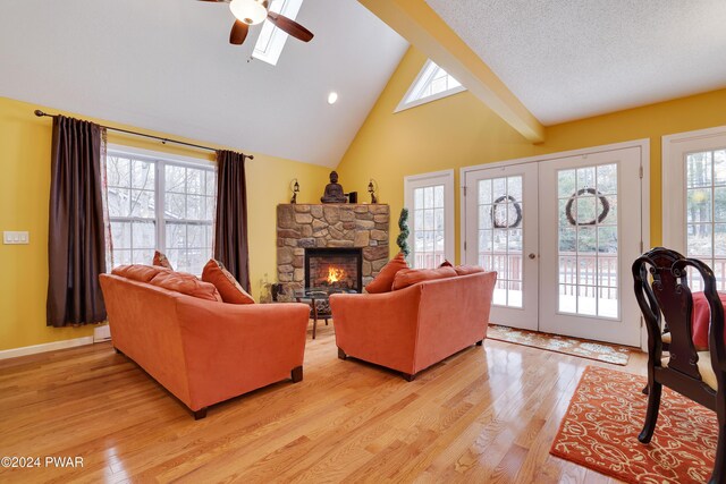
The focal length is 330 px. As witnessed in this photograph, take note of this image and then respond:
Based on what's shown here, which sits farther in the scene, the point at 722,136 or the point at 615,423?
the point at 722,136

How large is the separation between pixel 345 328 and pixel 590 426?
192 centimetres

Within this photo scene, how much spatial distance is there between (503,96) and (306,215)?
133 inches

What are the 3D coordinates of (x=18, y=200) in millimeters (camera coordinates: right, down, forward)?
(-3412, -416, 3287)

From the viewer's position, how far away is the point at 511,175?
14.1ft

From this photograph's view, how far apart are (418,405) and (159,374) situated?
189cm

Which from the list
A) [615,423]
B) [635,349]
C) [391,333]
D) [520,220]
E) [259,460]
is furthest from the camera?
[520,220]

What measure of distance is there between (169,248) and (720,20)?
221 inches

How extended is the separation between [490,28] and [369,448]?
2774mm

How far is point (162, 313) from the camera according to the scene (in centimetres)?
214

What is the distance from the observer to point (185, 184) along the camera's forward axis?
14.9 ft

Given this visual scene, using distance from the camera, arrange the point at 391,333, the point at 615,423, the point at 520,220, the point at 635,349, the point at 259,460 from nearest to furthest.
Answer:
1. the point at 259,460
2. the point at 615,423
3. the point at 391,333
4. the point at 635,349
5. the point at 520,220

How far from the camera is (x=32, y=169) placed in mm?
3352

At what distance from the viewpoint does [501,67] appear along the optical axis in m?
2.75

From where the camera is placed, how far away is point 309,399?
7.82 feet

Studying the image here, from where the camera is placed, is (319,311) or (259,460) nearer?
(259,460)

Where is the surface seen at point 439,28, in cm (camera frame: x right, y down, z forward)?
(50, -141, 219)

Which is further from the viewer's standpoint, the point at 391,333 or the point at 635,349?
the point at 635,349

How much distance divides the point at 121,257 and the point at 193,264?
84 centimetres

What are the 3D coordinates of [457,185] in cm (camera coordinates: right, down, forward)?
(136, -81, 475)

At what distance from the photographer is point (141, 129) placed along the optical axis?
406cm

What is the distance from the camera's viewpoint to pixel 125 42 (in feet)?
11.0

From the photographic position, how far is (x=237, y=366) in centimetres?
228
